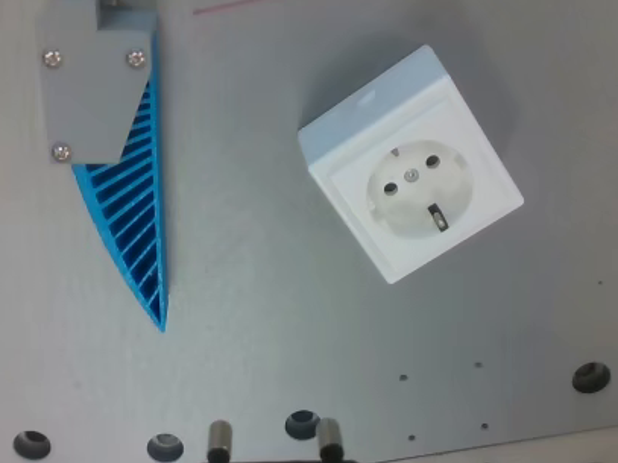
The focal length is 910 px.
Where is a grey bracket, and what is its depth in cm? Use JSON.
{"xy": [93, 43], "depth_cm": 32.8}
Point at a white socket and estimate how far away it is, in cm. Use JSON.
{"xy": [400, 157], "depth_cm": 35.1}
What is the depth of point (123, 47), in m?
0.329
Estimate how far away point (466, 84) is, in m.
0.377
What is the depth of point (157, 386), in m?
0.441
